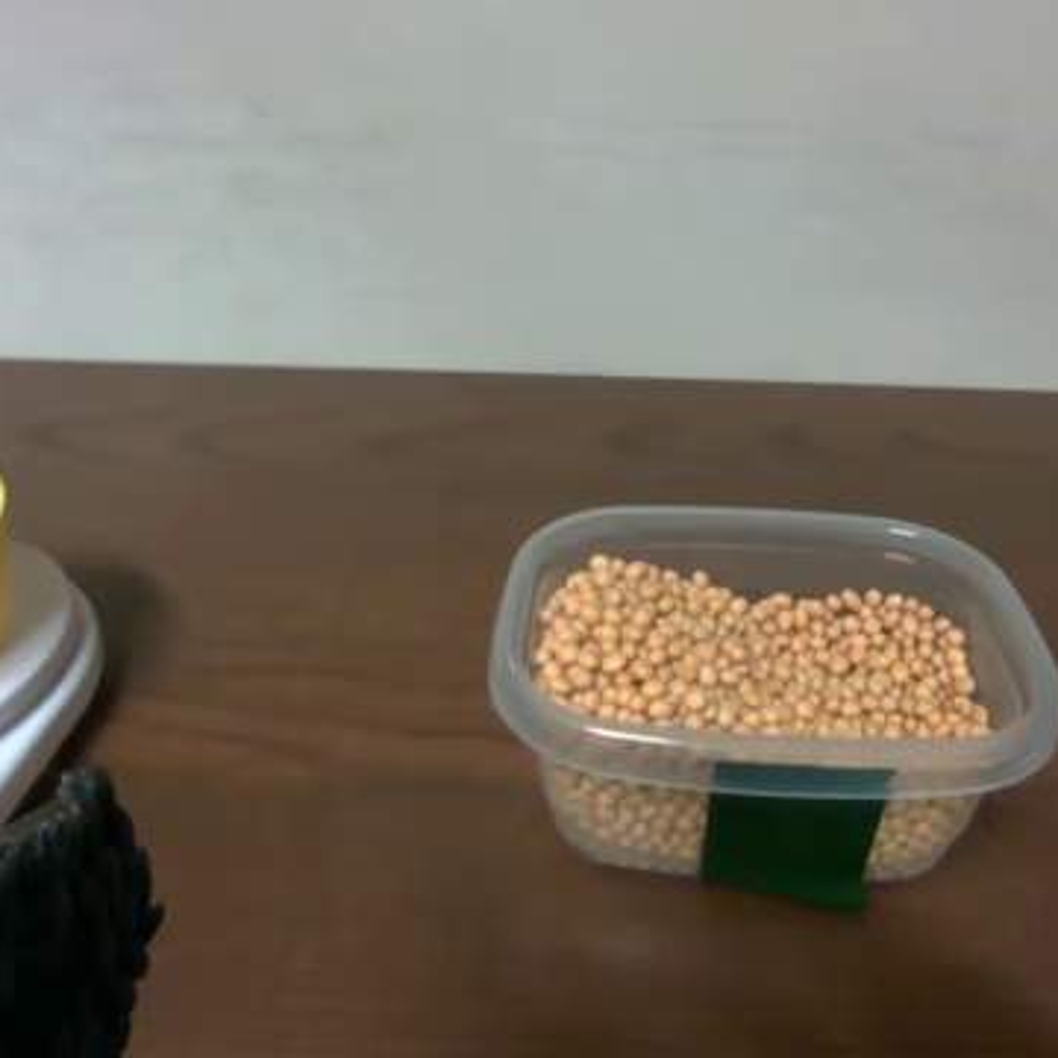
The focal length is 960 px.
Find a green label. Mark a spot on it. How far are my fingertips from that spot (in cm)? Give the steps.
Where the fingertips would meet: pixel (590, 873), depth ≈ 9.5 cm
Green label: pixel (789, 841), depth ≈ 27.1 cm
Forward = object depth − fingertip depth = 27.1 − 9.5 = 17.6 cm
Right of the fingertips ≈ 5.6 cm
Down from the fingertips ≈ 5.6 cm
Total distance = √(forward² + right² + down²) = √(17.6² + 5.6² + 5.6²) = 19.3 cm
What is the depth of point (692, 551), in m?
0.335
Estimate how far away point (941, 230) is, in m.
0.570
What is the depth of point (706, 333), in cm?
60.8
